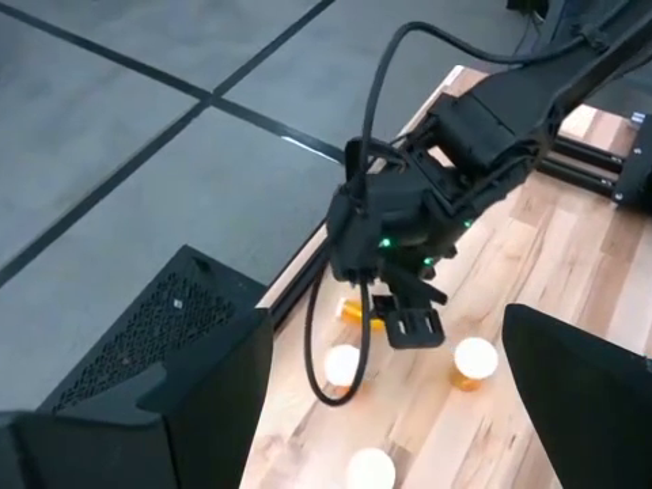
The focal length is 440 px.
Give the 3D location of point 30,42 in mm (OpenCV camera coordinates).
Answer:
(-1710, -1170, 2615)

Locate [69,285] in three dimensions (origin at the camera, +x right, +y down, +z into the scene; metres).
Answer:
(-0.939, 0.153, 1.648)

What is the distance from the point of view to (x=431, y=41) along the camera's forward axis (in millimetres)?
2334

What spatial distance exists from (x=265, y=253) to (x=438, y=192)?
1360 millimetres

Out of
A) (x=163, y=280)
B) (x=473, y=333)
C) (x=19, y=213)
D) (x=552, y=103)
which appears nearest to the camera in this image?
(x=552, y=103)

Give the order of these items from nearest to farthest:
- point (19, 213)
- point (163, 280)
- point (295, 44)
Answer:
point (163, 280) → point (19, 213) → point (295, 44)

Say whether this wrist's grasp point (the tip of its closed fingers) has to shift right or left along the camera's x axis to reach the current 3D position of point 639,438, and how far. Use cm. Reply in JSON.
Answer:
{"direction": "right", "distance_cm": 3.0}

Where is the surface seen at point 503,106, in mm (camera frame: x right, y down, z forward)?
(130, -101, 315)

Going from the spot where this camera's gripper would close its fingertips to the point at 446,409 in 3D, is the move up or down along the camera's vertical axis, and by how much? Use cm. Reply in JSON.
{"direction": "down", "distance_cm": 17.1}

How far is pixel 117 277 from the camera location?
164.9 centimetres

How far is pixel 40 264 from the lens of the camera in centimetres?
171.7

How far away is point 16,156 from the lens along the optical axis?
2.072m

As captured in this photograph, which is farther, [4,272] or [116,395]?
[4,272]

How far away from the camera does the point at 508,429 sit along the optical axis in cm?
48.0

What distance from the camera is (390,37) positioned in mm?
2391

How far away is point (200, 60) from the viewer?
2398 millimetres

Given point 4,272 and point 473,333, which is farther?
point 4,272

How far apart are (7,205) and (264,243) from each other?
1144 mm

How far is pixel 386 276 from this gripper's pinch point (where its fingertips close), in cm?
30.0

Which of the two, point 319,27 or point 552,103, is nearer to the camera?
point 552,103

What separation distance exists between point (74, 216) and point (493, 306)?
5.881 feet

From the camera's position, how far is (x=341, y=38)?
2.421 m

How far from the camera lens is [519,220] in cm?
64.0

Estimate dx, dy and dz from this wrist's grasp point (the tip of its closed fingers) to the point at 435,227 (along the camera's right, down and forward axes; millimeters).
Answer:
(73, -34, 240)

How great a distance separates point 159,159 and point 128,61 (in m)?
0.850

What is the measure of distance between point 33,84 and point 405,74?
1.953 m

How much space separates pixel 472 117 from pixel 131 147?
2020mm
